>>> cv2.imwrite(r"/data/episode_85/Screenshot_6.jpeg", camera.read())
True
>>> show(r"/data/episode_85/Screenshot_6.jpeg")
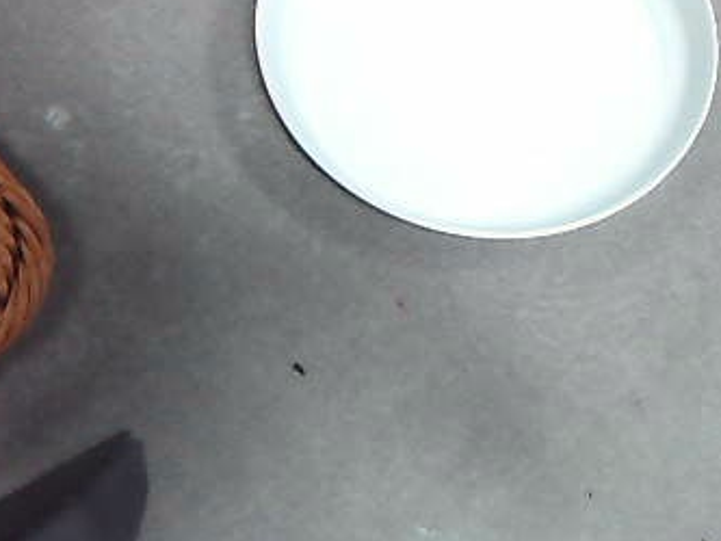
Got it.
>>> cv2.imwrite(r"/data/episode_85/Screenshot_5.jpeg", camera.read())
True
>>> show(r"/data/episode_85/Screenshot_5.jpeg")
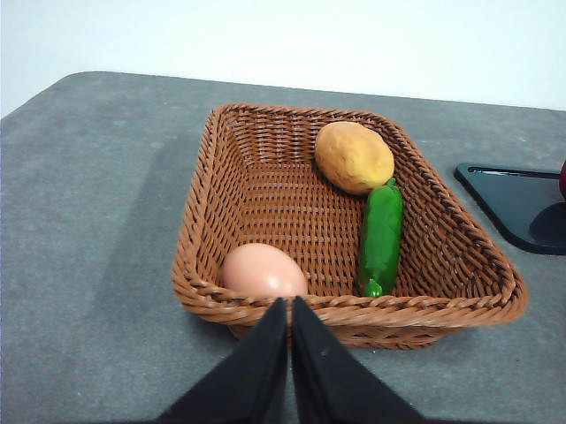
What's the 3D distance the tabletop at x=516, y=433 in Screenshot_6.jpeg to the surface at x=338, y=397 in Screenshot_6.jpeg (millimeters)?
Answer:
66
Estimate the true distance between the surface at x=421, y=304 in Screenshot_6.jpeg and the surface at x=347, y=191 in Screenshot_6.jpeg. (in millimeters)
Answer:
54
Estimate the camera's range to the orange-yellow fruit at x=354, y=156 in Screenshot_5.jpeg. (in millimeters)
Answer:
360
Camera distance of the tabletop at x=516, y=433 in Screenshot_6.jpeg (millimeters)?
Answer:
357
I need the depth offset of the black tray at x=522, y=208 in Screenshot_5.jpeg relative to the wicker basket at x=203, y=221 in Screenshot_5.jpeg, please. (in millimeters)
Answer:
171
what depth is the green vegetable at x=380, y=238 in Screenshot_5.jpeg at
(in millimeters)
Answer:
297
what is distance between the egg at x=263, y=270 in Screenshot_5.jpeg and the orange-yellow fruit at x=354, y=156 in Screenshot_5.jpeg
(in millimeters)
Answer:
166
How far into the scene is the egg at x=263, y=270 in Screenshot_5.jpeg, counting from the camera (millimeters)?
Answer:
238
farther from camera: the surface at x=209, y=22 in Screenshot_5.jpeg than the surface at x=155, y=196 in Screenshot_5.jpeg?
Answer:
Yes.
